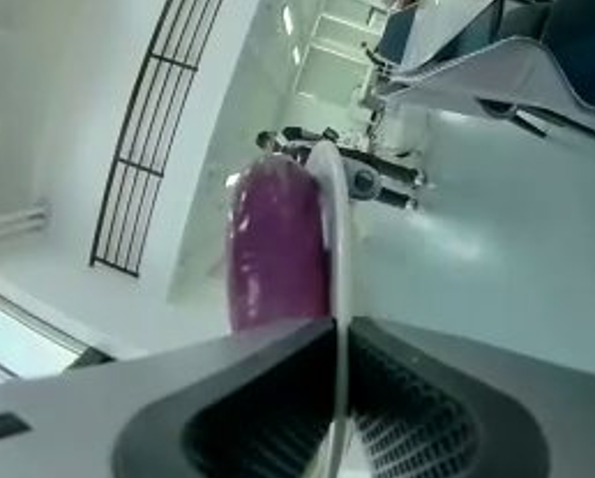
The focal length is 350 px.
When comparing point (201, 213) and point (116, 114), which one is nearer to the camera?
point (116, 114)

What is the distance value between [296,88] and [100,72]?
3.98 metres

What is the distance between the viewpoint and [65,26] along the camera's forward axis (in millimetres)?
4138

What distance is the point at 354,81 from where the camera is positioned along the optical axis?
6.93 metres

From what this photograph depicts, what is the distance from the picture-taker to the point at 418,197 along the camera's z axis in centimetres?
295.2

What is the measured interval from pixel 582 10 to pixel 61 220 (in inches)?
247.73

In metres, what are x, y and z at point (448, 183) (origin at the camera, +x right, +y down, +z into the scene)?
(1.098, -0.376, 2.370)

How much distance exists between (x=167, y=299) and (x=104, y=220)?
4.821 ft

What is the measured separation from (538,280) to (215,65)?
4426mm

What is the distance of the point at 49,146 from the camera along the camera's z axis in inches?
185.38

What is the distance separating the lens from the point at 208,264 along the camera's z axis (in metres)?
6.65

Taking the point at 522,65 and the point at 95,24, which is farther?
the point at 95,24

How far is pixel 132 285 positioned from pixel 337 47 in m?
6.04

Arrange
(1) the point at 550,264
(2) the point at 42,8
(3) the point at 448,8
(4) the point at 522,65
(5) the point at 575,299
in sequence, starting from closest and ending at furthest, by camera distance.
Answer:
1. (4) the point at 522,65
2. (3) the point at 448,8
3. (5) the point at 575,299
4. (1) the point at 550,264
5. (2) the point at 42,8

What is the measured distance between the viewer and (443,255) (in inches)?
84.57

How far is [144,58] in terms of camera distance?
4318 mm

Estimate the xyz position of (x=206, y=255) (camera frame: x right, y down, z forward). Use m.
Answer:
(-1.630, 0.313, 6.356)

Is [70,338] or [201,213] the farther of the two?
[201,213]

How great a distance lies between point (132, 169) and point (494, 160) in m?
4.66

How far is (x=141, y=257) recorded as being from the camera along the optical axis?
5091 millimetres

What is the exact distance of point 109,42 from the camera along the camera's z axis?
4261 mm

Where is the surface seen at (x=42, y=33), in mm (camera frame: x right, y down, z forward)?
(-3966, -2804, 4127)

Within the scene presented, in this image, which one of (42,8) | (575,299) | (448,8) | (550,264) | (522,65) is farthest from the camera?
(42,8)
